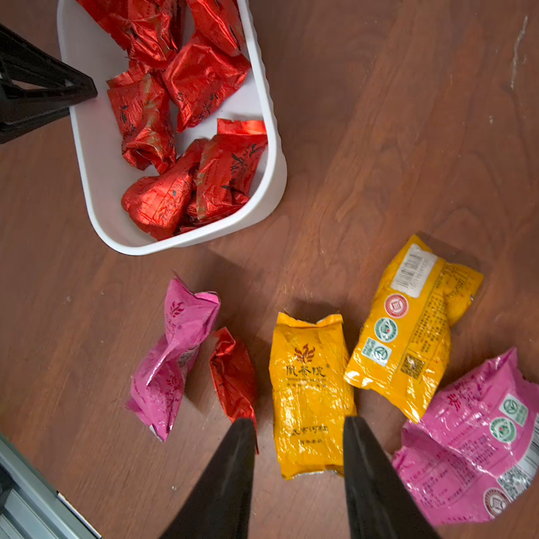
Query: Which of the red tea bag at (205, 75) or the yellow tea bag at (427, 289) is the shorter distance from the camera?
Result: The yellow tea bag is closer to the camera.
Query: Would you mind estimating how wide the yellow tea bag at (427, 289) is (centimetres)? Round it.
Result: Something like 5 centimetres.
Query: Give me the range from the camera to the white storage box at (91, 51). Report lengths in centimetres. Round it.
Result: About 28 centimetres.
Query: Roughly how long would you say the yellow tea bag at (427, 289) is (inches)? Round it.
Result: Estimated 4 inches.
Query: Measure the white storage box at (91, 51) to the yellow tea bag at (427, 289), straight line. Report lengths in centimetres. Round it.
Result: It's about 36 centimetres.
